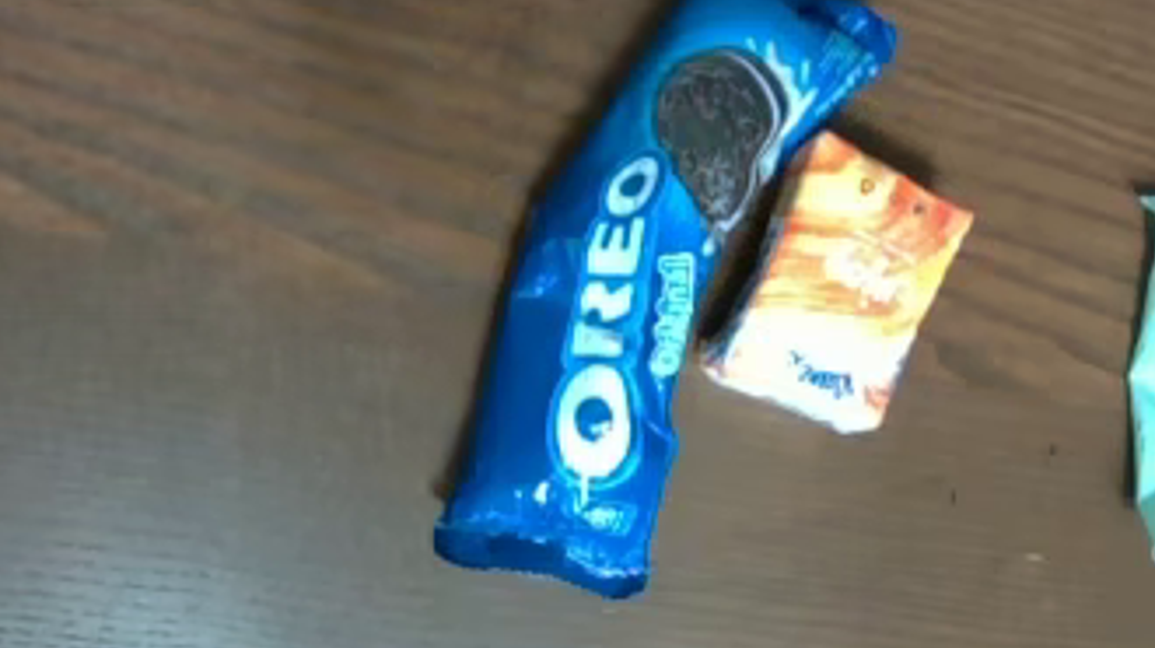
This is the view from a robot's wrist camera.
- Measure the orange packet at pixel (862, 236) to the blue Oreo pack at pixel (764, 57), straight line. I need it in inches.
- Estimated: 2.2 in.
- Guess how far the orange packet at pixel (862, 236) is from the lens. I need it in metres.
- The camera is 0.314 m from the orange packet at pixel (862, 236).
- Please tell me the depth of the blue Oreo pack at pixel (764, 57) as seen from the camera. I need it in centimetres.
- Somewhere near 30.2 cm.
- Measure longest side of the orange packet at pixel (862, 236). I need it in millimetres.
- Best guess, 72 mm.
